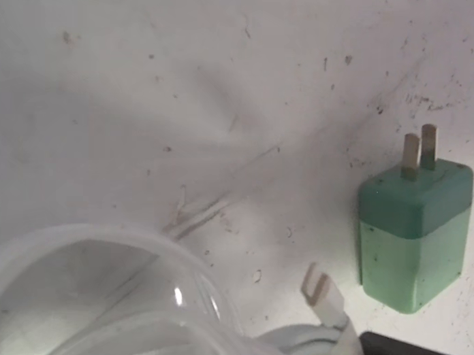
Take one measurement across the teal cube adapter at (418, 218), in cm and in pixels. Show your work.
Actual span ~ 4.4 cm
Edges: (358, 211), (468, 225)
Span in pixels = sqrt((468 - 358)**2 + (225 - 211)**2) = 111 px
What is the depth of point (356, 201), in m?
0.172
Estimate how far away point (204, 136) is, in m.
0.121
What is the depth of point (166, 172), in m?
0.117
